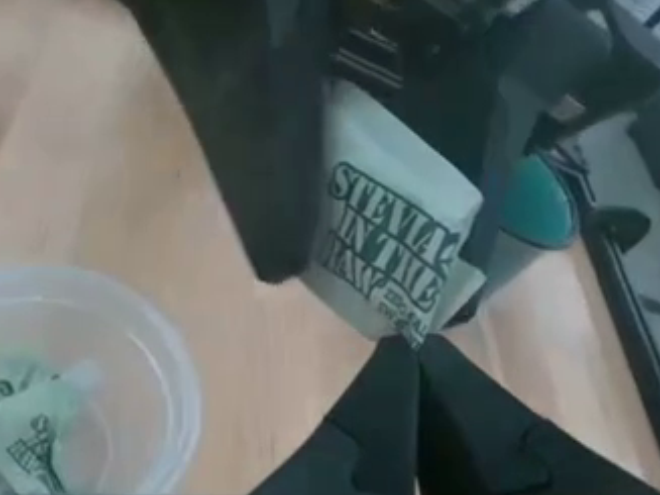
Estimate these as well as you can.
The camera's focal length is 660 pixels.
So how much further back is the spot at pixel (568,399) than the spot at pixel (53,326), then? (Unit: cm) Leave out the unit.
18.6
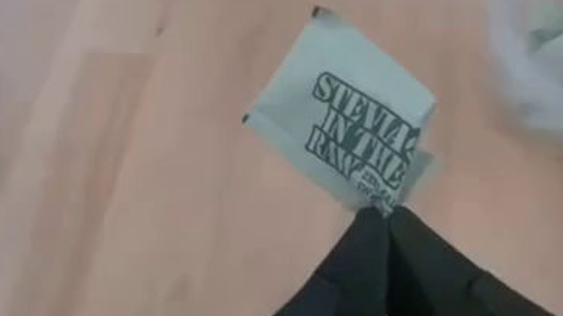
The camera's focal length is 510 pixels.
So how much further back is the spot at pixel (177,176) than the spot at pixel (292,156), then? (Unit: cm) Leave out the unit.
10.1
